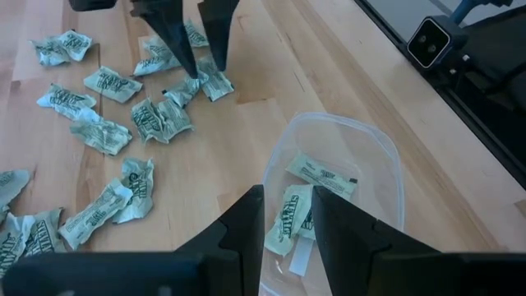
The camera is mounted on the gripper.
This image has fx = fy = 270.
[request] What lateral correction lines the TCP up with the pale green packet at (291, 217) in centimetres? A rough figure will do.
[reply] 1 centimetre to the right.
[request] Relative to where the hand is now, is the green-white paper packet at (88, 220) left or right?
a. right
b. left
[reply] b
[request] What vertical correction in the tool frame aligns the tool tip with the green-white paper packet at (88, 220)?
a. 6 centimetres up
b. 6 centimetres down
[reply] b
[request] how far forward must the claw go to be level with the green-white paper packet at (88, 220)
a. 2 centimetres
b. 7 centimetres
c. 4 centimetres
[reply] b
